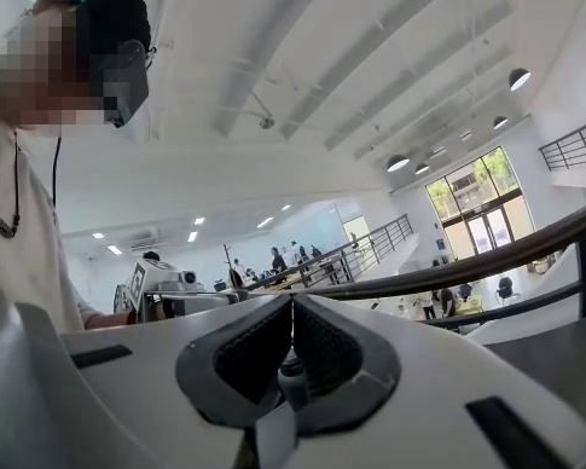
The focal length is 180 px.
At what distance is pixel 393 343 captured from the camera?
6.4cm

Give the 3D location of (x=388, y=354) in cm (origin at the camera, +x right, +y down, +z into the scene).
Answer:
(3.6, 4.7, 6.0)

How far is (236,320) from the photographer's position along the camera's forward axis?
3.48 inches

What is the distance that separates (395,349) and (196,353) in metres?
0.078

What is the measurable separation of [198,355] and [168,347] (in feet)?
0.044

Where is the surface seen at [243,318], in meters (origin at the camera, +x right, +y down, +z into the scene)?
(-0.025, 0.044, 0.091)

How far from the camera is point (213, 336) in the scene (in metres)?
0.074

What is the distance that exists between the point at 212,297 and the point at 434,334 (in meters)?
0.226

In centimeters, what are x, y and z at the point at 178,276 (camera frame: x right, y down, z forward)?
(-18.4, 7.1, 26.9)

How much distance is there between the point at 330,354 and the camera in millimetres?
84

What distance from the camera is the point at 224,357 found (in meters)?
0.070

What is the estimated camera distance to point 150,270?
0.751ft

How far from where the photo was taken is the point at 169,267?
27.0 cm

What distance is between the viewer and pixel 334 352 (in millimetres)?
81

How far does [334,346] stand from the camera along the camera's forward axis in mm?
82
